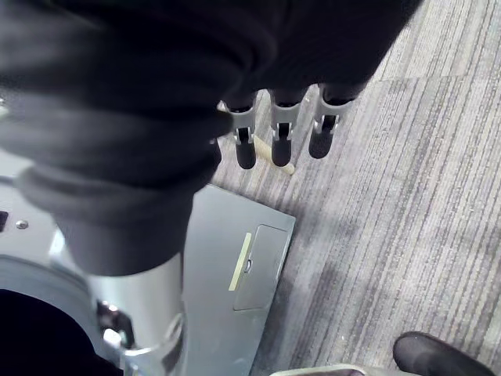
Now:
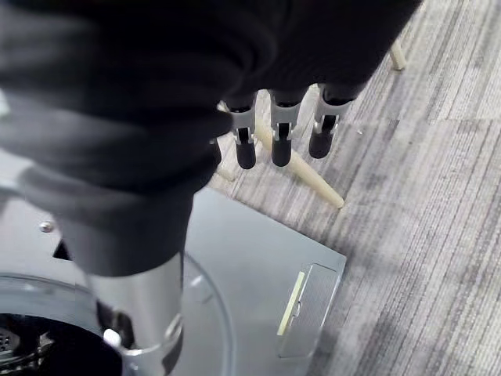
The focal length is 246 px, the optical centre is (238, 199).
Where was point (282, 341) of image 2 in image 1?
[236, 295]
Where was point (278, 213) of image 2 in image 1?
[239, 185]
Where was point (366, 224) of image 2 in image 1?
[313, 186]
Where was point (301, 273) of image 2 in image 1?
[248, 234]
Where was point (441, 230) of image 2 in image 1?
[373, 184]
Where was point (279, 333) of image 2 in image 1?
[230, 288]
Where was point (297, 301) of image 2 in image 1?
[247, 259]
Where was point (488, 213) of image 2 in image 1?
[411, 165]
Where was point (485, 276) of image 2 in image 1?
[408, 221]
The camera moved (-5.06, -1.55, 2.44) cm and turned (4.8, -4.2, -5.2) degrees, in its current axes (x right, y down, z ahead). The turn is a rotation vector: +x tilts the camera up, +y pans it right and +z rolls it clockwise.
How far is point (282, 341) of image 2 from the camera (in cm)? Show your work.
In image 1: (236, 295)
Lens distortion: small
Without the rotation = (236, 295) rotated by (-4.8, 4.2, 5.2) degrees = (244, 320)
Parallax in x = 244 - 282 = -38 px
Pixels from centre = 244 - 238 = 6 px
Depth = (focal length * move right - pixels from centre * move ahead) / parallax = (246 * (-5.06) - 6 * 2.44) / (-38) = (-1244.76 - 14.64) / (-38) = -1259.4 / (-38) = 33.1 cm
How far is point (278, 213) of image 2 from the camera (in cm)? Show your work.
In image 1: (239, 185)
Lens distortion: small
Without the rotation = (239, 185) rotated by (-4.8, 4.2, 5.2) degrees = (257, 207)
Parallax in x = 257 - 278 = -21 px
Pixels from centre = 257 - 238 = 19 px
Depth = (focal length * move right - pixels from centre * move ahead) / parallax = (246 * (-5.06) - 19 * 2.44) / (-21) = (-1244.76 - 46.36) / (-21) = -1291.12 / (-21) = 61.5 cm
